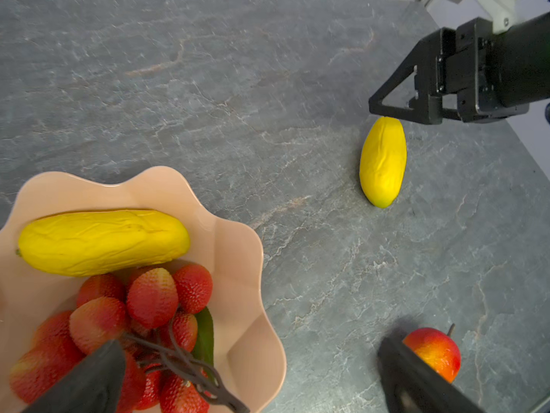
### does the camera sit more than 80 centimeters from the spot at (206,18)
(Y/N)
N

